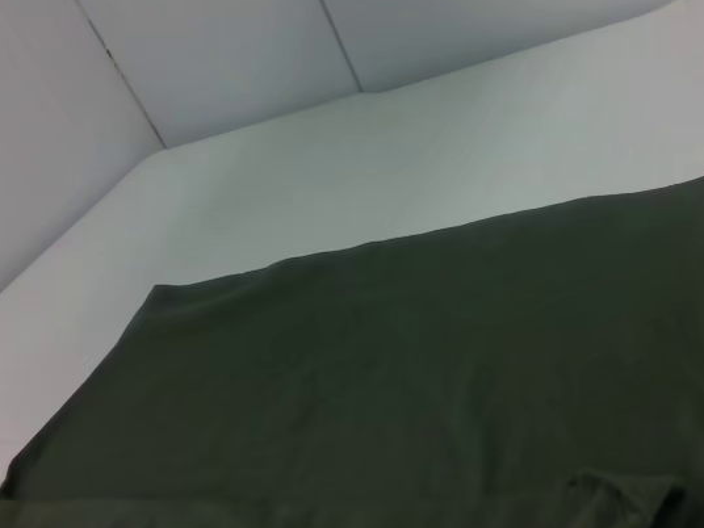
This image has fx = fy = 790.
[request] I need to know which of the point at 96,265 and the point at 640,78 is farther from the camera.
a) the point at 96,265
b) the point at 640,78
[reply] a
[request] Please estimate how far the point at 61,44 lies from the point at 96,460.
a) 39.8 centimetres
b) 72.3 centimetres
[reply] b
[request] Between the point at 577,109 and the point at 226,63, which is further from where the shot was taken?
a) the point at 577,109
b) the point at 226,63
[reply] b
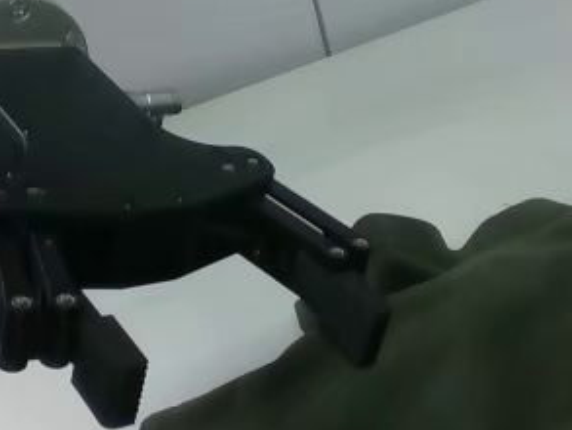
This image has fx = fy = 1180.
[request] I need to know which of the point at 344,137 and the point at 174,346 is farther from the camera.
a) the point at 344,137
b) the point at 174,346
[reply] a
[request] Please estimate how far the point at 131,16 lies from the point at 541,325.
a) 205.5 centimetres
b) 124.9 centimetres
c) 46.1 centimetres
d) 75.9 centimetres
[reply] c
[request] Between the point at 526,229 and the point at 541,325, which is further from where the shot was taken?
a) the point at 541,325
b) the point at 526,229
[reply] b
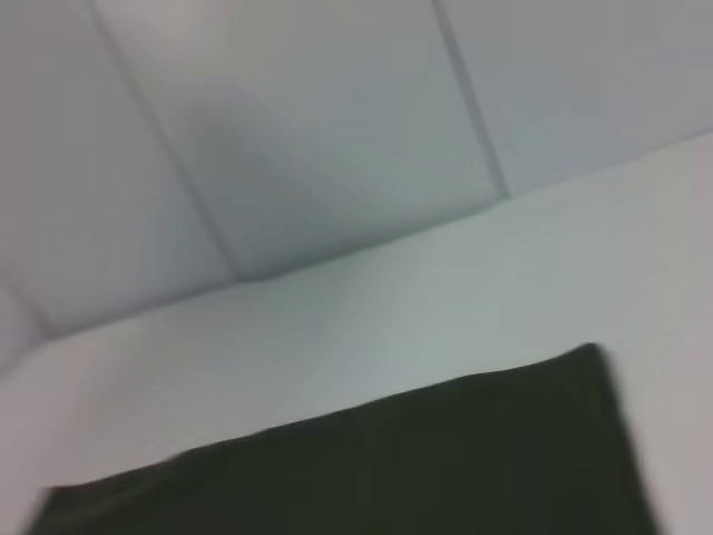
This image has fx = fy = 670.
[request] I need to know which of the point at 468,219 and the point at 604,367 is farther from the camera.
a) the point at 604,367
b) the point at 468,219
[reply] b
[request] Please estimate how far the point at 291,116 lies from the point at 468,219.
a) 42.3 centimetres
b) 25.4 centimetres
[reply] b
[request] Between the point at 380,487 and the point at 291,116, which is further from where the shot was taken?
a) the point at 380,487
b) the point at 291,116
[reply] b
